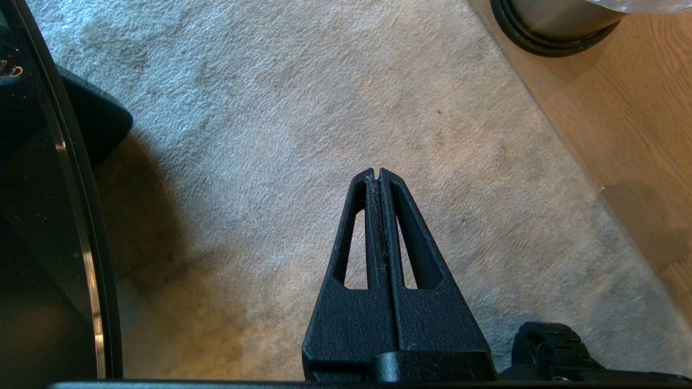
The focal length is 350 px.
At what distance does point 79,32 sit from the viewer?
1.929 ft

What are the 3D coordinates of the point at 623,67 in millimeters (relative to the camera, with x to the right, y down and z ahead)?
(477, -228, 596)

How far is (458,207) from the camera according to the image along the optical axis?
61.0 cm

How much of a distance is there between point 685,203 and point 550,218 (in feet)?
0.792

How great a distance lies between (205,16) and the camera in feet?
1.921

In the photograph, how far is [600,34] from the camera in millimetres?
571

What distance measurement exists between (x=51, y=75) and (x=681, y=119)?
2.789ft

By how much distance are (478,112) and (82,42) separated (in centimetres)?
68.1

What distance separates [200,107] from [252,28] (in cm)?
15.9

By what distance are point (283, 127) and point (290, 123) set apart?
0.013 metres

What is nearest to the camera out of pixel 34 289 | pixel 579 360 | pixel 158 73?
pixel 34 289

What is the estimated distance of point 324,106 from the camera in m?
0.597

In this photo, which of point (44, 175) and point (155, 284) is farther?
point (155, 284)

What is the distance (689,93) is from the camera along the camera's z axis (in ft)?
1.965

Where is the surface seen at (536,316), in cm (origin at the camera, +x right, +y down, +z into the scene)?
(34.1, 20.8, 62.4)

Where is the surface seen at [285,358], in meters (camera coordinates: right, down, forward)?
(-0.107, 0.282, 0.628)

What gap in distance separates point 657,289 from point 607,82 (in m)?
0.378

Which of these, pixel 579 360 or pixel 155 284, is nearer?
pixel 579 360

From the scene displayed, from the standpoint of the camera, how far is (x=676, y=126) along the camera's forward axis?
0.603 metres

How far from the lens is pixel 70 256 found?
0.590 ft

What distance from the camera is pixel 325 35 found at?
1.932 feet

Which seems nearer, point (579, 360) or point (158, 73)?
point (579, 360)

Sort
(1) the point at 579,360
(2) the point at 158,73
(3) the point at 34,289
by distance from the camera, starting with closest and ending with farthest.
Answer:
(3) the point at 34,289 → (1) the point at 579,360 → (2) the point at 158,73
